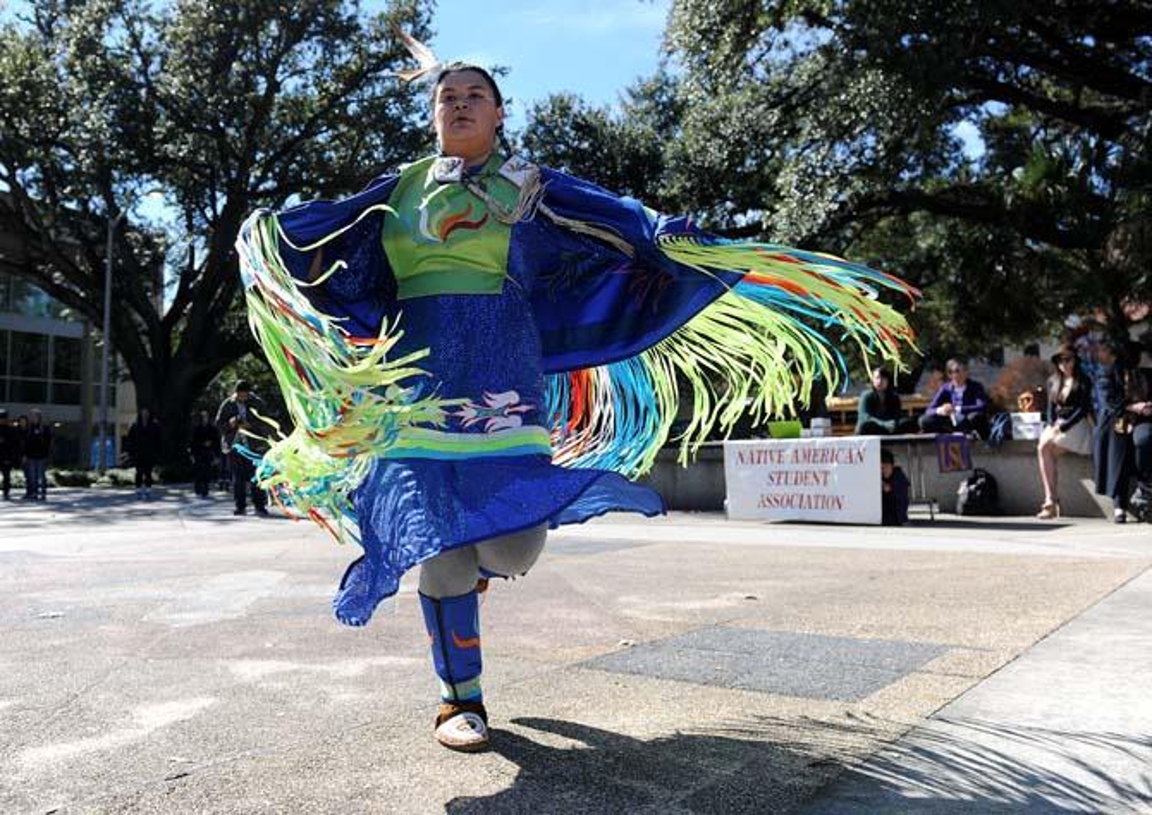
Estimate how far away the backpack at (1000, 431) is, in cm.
1062.5
